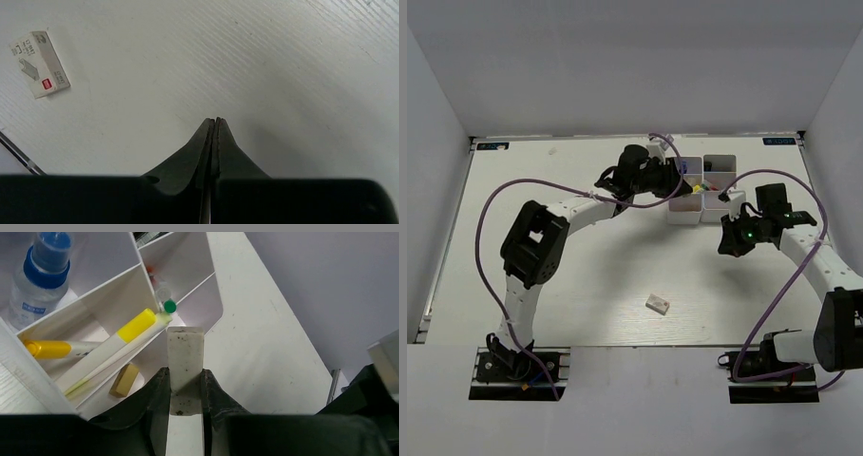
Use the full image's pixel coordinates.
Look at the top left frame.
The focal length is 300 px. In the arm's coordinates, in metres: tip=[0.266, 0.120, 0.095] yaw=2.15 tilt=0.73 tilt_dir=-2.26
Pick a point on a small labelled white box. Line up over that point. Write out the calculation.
Small labelled white box: at (40, 63)
Where the gripper would land: (248, 93)
Error right in the picture ≈ -0.183 m
Error up in the picture ≈ 0.019 m
Picture right, in the arm's axes = (cos(yaw), sin(yaw)) = (cos(2.15), sin(2.15)) = (-0.547, 0.837)
Picture up, in the arm's axes = (-sin(yaw), cos(yaw)) = (-0.837, -0.547)
Move = error right × picture right + error up × picture up = -0.183 × (-0.547, 0.837) + 0.019 × (-0.837, -0.547) = (0.084, -0.164) m
Target = tip + move = (0.266, 0.120) + (0.084, -0.164) = (0.350, -0.044) m
Length of the move = √(0.084² + (-0.164)²) = 0.184 m
Already lined up (within 0.02 m)? 0.184 ≥ 0.02, so no
